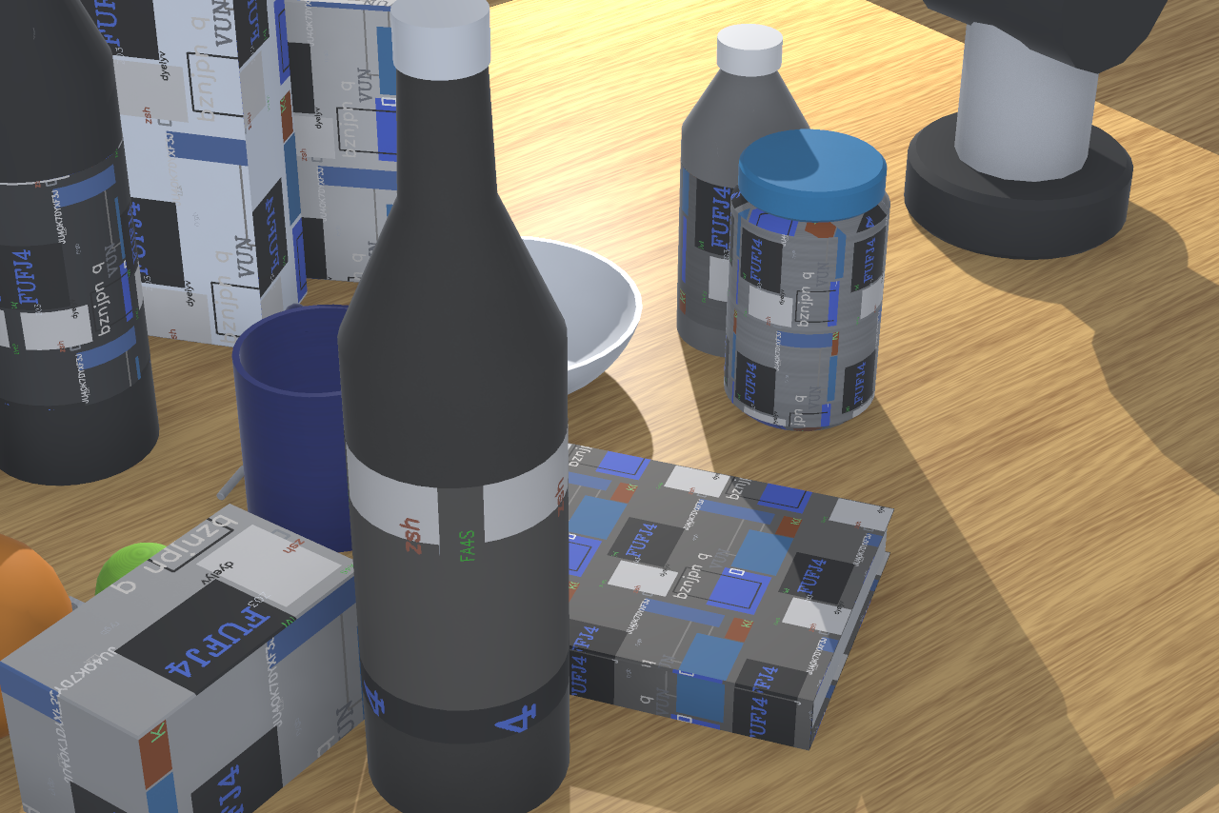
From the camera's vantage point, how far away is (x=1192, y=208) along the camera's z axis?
1213 millimetres

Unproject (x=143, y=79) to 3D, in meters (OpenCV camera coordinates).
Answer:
(-0.212, -0.149, 1.016)

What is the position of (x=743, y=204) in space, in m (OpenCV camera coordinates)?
(0.059, -0.089, 0.984)

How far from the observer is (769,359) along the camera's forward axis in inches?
39.53

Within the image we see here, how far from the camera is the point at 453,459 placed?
2.362ft

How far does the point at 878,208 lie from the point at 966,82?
210mm

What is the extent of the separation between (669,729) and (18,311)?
0.328 meters

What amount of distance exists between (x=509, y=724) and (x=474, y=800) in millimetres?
35

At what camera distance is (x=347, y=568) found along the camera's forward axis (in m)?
0.820

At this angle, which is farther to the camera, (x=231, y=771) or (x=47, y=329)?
(x=47, y=329)

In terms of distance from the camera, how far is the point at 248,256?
1.054 meters

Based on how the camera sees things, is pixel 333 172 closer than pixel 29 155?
No

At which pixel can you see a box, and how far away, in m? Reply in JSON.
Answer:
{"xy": [190, 678], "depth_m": 0.768}

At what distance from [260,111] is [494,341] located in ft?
1.206

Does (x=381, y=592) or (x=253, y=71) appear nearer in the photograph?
(x=381, y=592)

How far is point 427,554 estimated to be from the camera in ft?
2.434

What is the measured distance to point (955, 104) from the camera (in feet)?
4.337

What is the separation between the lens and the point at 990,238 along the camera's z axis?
1157 mm
